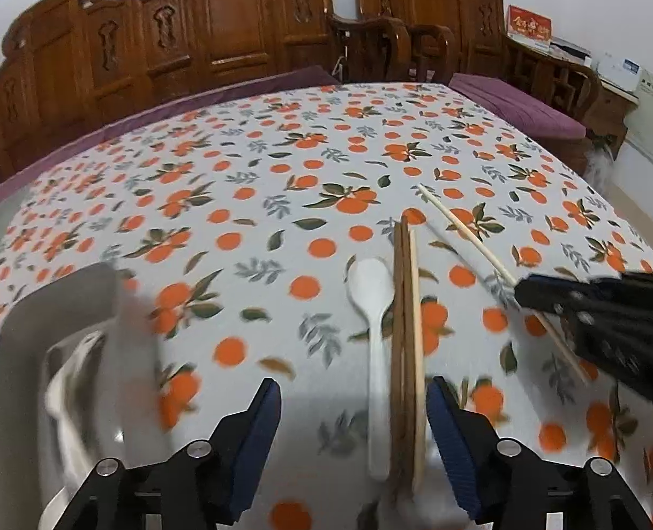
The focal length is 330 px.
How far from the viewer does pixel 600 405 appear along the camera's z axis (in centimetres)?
14.9

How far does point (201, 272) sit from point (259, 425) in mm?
175

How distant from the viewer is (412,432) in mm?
150

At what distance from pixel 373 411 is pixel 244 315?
0.105 meters

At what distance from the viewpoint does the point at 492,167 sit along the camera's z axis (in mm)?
351

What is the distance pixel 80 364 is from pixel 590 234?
0.468 metres

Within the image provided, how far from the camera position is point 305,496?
0.442 feet

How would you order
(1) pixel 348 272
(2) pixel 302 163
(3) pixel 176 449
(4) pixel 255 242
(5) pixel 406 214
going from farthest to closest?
(2) pixel 302 163, (5) pixel 406 214, (4) pixel 255 242, (1) pixel 348 272, (3) pixel 176 449

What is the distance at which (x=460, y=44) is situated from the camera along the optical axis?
1.098 m

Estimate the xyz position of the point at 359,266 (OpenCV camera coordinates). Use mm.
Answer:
(24, 1, 234)

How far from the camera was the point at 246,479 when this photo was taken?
73 millimetres

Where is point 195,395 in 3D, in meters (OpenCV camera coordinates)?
(-0.080, 0.075, 0.175)

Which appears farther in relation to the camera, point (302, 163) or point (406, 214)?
point (302, 163)

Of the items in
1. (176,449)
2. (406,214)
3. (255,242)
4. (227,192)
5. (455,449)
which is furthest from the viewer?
(227,192)

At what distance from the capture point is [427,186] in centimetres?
31.6

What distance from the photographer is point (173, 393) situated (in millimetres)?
175

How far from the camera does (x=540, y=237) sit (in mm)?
263

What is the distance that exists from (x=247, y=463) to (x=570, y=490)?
8.8cm

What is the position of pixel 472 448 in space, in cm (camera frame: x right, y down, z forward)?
(3.9, 4.9, 7.2)

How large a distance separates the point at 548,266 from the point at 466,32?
1.373 metres

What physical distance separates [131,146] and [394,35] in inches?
22.52

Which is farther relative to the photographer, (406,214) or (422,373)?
(406,214)

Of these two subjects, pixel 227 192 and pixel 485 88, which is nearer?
pixel 227 192
